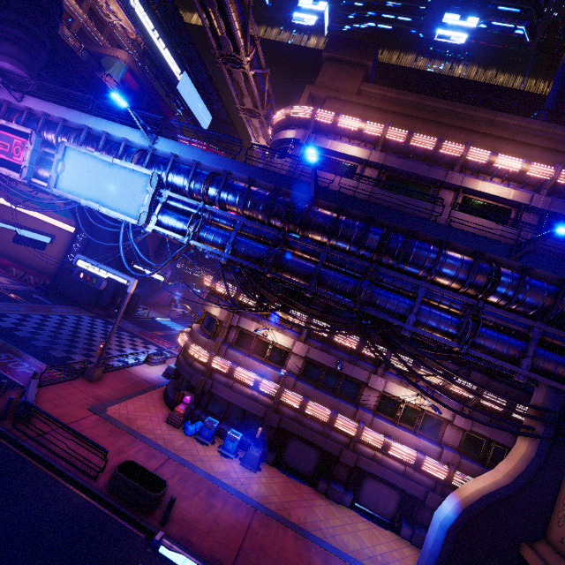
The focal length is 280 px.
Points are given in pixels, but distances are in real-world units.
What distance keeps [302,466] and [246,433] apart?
4.02 metres

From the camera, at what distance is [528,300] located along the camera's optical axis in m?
12.4

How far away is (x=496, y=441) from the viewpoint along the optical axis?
15969mm

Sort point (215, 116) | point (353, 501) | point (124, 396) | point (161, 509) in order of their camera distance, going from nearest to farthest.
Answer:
point (161, 509) → point (353, 501) → point (124, 396) → point (215, 116)

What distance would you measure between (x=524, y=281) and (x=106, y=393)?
23.8 meters

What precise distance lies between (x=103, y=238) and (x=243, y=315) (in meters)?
26.7

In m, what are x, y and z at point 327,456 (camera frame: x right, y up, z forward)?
(2.74, -10.70, 17.34)

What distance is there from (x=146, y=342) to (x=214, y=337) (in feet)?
52.0

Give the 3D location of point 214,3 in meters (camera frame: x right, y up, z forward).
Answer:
(-3.85, 15.74, 15.91)

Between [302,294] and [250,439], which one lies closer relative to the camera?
[302,294]

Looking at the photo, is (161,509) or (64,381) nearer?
(161,509)

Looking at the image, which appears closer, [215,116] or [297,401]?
[297,401]

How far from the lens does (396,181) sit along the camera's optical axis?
19344 millimetres

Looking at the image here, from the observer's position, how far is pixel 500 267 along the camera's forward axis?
42.5 feet

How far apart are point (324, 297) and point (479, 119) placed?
17.7 m

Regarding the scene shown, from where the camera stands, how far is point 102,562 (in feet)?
29.5

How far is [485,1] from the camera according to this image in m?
76.4

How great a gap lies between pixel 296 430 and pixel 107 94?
39.2 meters

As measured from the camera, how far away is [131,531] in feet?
33.9

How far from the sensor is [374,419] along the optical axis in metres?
16.9

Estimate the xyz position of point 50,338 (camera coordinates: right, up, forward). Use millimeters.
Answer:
(-18765, -4539, 22875)

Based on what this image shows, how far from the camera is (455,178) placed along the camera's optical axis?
17891 mm

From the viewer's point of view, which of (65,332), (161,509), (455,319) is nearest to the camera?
(161,509)
